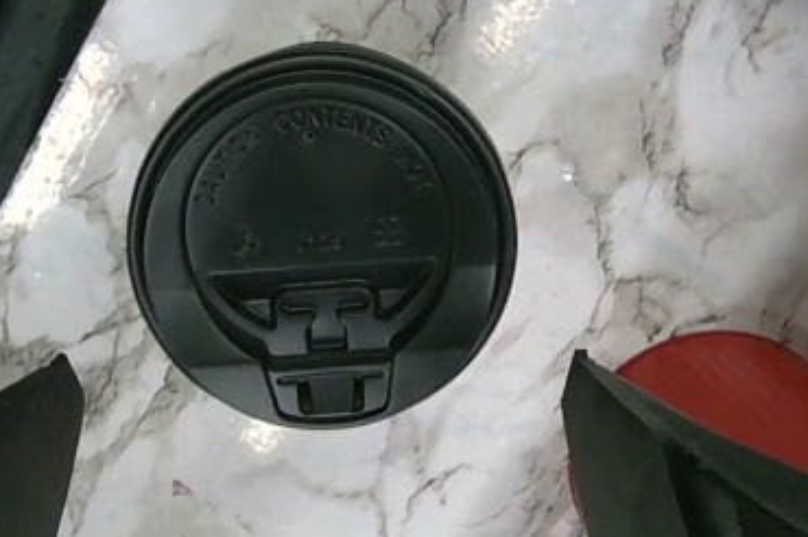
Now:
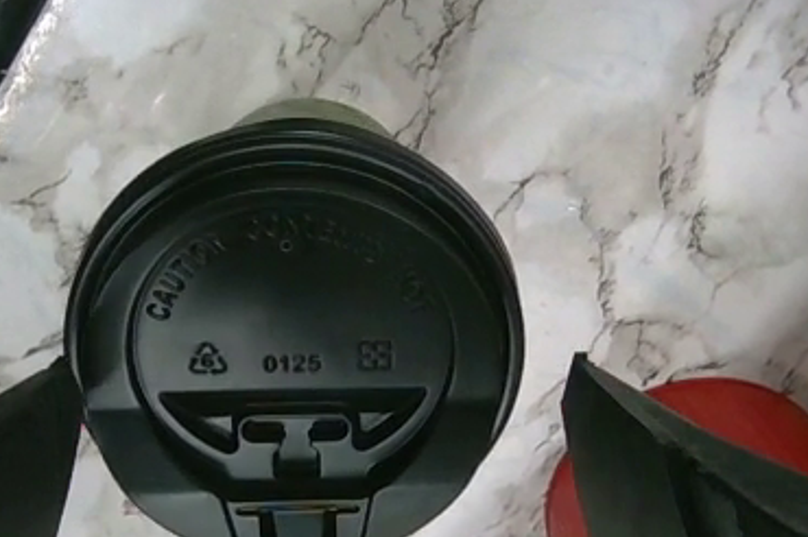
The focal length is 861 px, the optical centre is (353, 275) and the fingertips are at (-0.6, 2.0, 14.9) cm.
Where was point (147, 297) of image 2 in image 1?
[195, 188]
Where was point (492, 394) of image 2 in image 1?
[490, 264]
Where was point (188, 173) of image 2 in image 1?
[224, 87]
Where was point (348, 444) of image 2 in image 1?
[370, 315]
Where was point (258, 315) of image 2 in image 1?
[288, 199]
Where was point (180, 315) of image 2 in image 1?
[223, 203]
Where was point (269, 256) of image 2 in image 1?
[295, 146]
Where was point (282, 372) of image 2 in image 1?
[311, 250]
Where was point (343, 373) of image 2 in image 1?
[362, 249]
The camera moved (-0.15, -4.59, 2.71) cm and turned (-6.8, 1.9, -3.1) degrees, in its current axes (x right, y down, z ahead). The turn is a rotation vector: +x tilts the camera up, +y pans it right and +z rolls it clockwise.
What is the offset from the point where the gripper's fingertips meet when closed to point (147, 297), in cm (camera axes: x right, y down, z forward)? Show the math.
Match in image 1: (195, 188)
Lens distortion: small
Corrected for the turn = (195, 188) rotated by (6.8, -1.9, 3.1) degrees = (170, 73)
Disparity in y = 73 − 297 = -224 px
Pixels from centre = 73 − 275 = -202 px
Depth = (focal length × move down − pixels from centre × move ahead) / disparity = (861 × (-4.59) − (-202) × 2.71) / (-224) = (-3951.99 − (-547.42)) / (-224) = -3404.57 / (-224) = 15.2 cm
Right of the camera = (x − centre x) × depth / focal length = (147 − 353) × 15.2 / 861 = -3.6 cm
Down from the camera = (y − centre y) × depth / focal length = (297 − 275) × 15.2 / 861 = 0.4 cm
Offset = (right, down, depth) − fingertips = (-3.6, 0.4, 15.2) − (-0.6, 2.0, 14.9) = (-3.0, -1.6, 0.3) cm
Between the fingers? maybe
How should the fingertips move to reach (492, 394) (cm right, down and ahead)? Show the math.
Match in image 1: (490, 264)
Lens distortion: small
Corrected for the turn = (490, 264) rotated by (6.8, -1.9, 3.1) degrees = (465, 168)
Disparity in y = 168 − 394 = -226 px
Pixels from centre = 168 − 275 = -107 px
Depth = (focal length × move down − pixels from centre × move ahead) / disparity = (861 × (-4.59) − (-107) × 2.71) / (-226) = (-3951.99 − (-289.97)) / (-226) = -3662.02 / (-226) = 16.2 cm
Right of the camera = (x − centre x) × depth / focal length = (492 − 353) × 16.2 / 861 = 2.6 cm
Down from the camera = (y − centre y) × depth / focal length = (394 − 275) × 16.2 / 861 = 2.2 cm
Offset = (right, down, depth) − fingertips = (2.6, 2.2, 16.2) − (-0.6, 2.0, 14.9) = (3.2, 0.2, 1.3) cm
Between the fingers? maybe
